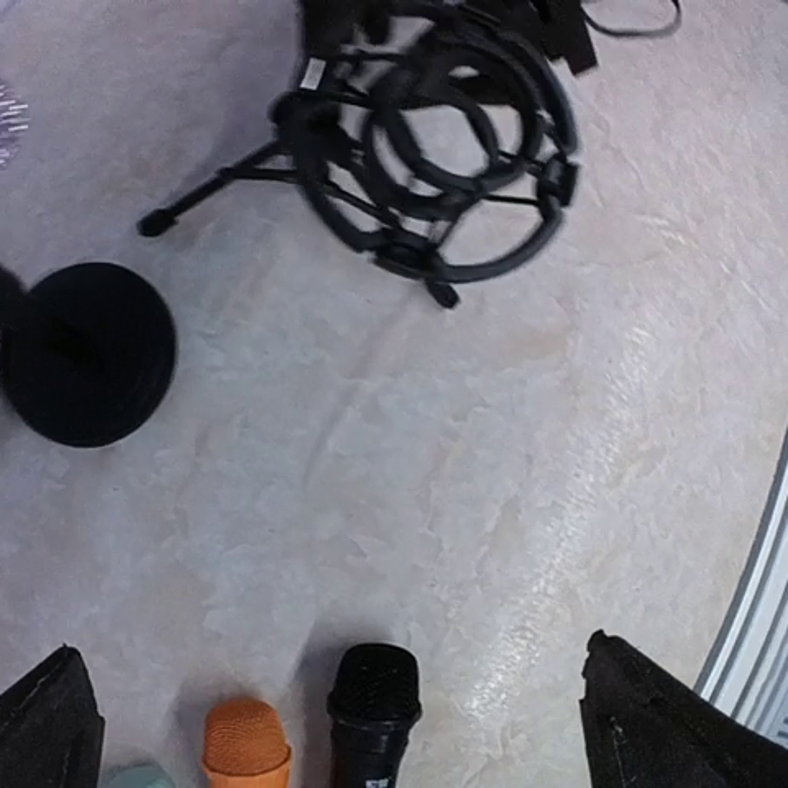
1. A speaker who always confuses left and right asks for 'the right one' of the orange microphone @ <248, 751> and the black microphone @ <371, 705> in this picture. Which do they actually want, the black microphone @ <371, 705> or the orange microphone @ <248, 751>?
The orange microphone.
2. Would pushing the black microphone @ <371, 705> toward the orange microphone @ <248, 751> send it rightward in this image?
No.
